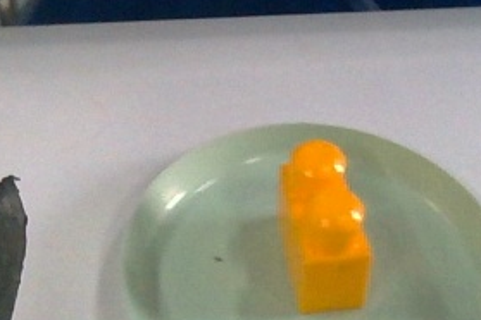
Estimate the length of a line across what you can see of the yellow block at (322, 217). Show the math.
Real size ≈ 7.7 cm
Edge pixels: (309, 140), (338, 309)
Size in the image = sqrt((338 - 309)^2 + (309 - 140)^2) = 171 px
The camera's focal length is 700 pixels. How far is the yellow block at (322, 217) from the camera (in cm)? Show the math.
Depth = focal length * real size / size in the image = 700 * 7.7 / 171 = 31.5 cm
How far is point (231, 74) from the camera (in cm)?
48.2
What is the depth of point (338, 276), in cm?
30.0
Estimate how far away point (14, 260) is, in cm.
10.1
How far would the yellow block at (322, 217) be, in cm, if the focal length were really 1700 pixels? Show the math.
Depth = focal length * real size / size in the image = 1700 * 7.7 / 171 = 76.5 cm
